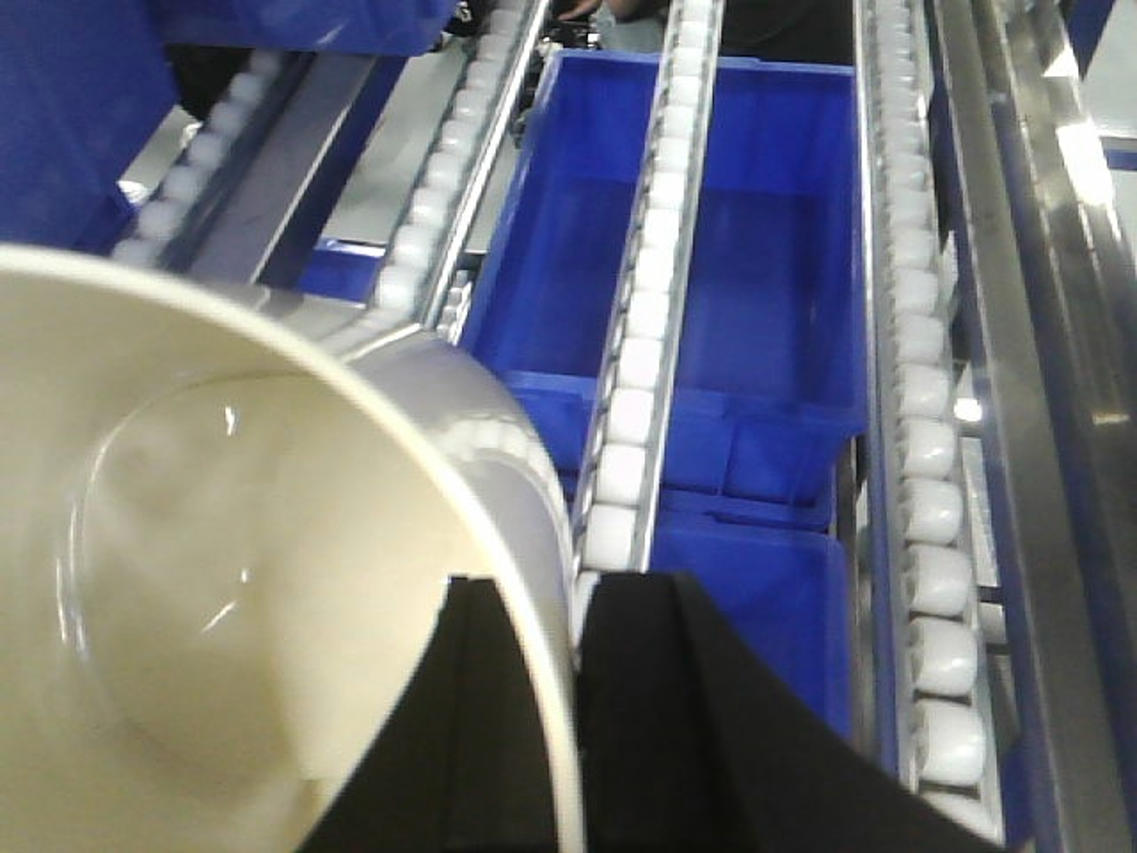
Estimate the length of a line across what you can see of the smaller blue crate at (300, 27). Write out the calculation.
Physical size ≈ 18.8 cm
Edge pixels: (160, 27), (441, 27)
Apparent size = 441 - 160 = 281 px
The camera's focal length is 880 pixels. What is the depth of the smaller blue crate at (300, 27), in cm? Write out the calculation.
Depth = focal length * physical size / apparent size = 880 * 18.8 / 281 = 58.9 cm
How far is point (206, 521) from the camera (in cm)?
16.5
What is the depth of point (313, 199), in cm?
55.1
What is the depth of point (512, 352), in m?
0.881
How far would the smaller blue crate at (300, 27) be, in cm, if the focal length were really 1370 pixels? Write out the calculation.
Depth = focal length * physical size / apparent size = 1370 * 18.8 / 281 = 91.7 cm
